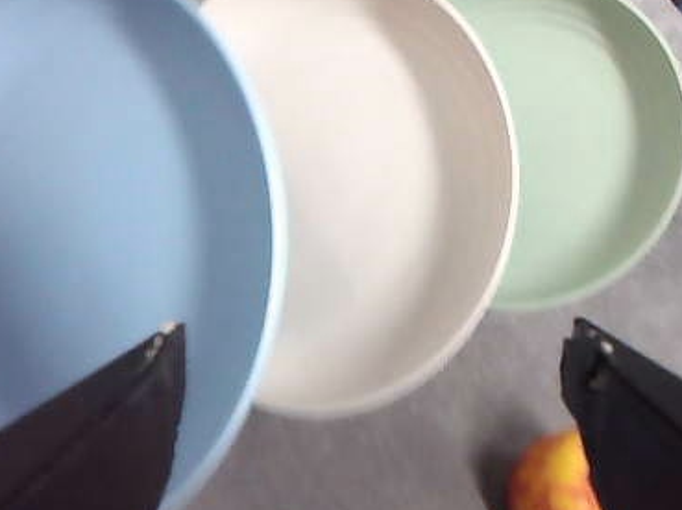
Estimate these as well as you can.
The apple: which way does the blue plate located at (x=52, y=200) have to move to get there, right or left? Format: JSON
Answer:
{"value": "right"}
With respect to the picture, does the blue plate located at (x=52, y=200) head down or up to reach the apple? Format: JSON
Answer:
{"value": "down"}
